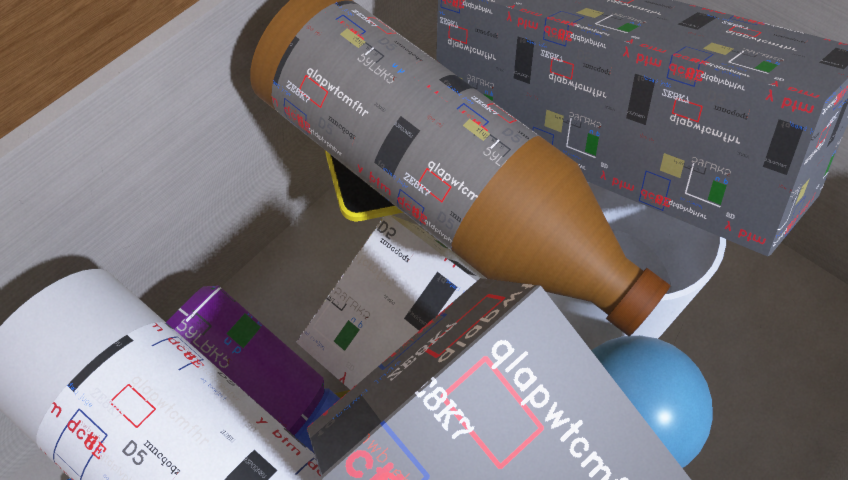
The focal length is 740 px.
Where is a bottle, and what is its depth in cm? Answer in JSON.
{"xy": [447, 156], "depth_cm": 32.9}
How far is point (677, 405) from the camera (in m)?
0.327
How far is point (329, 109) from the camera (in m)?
0.348
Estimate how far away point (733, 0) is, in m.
0.440
